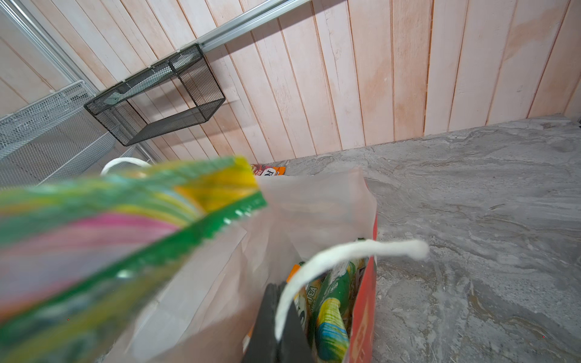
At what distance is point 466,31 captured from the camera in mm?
381

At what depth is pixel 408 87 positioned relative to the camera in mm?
462

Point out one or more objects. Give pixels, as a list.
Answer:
- orange packet (270,171)

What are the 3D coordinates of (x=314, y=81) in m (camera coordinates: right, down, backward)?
(0.096, -0.225, -0.506)

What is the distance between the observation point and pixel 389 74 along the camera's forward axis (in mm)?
456

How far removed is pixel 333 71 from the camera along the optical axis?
479mm

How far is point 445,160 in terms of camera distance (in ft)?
1.478

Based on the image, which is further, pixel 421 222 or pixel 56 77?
pixel 56 77

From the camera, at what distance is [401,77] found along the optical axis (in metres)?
0.454

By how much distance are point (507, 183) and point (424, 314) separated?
282 millimetres

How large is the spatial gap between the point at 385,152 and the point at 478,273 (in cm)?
30.6

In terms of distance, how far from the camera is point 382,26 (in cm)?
40.6

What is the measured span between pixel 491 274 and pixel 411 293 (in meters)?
0.112

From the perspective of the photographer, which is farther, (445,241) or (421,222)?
(421,222)

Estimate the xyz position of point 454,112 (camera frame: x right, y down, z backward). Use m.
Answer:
(0.417, -0.142, -0.472)

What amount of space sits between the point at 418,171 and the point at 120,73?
858 millimetres

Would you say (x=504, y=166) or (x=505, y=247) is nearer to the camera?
(x=505, y=247)

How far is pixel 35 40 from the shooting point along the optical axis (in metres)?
0.559
